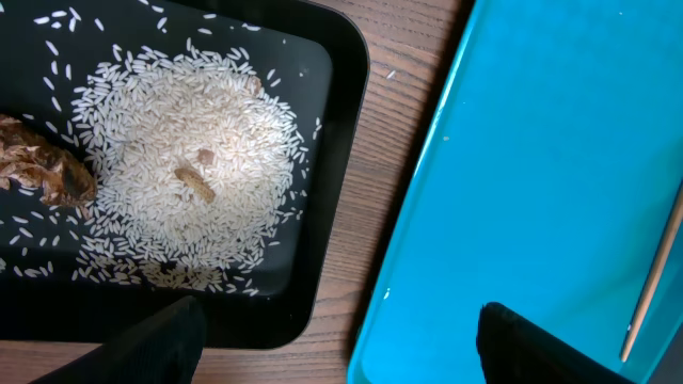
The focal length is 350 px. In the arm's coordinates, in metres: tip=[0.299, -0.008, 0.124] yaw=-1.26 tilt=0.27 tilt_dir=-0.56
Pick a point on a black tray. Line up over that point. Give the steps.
Black tray: at (58, 309)
Where the gripper would land: (297, 189)
Offset right in the image ≈ -0.138 m
Offset up in the image ≈ -0.062 m
Image right, in the arm's axes = (cos(yaw), sin(yaw)) = (cos(-1.26), sin(-1.26)) = (0.306, -0.952)
Image up, in the arm's axes = (-sin(yaw), cos(yaw)) = (0.952, 0.306)
Move = offset right × image right + offset up × image up = -0.138 × (0.306, -0.952) + (-0.062) × (0.952, 0.306) = (-0.101, 0.112) m
New position = tip + move = (0.299, -0.008) + (-0.101, 0.112) = (0.198, 0.104) m
Distance to move = √((-0.101)² + 0.112²) = 0.151 m
Lined up to begin with (within 0.02 m)? 0.151 ≥ 0.02, so no
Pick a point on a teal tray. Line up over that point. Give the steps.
Teal tray: at (549, 171)
Where the gripper would land: (297, 189)
Offset right in the image ≈ 0.187 m
Offset up in the image ≈ 0.004 m
Image right, in the arm's axes = (cos(yaw), sin(yaw)) = (cos(-1.26), sin(-1.26)) = (0.306, -0.952)
Image up, in the arm's axes = (-sin(yaw), cos(yaw)) = (0.952, 0.306)
Move = offset right × image right + offset up × image up = 0.187 × (0.306, -0.952) + 0.004 × (0.952, 0.306) = (0.061, -0.177) m
New position = tip + move = (0.299, -0.008) + (0.061, -0.177) = (0.360, -0.185) m
Distance to move = √(0.061² + (-0.177)²) = 0.187 m
Lined up to begin with (within 0.02 m)? 0.187 ≥ 0.02, so no
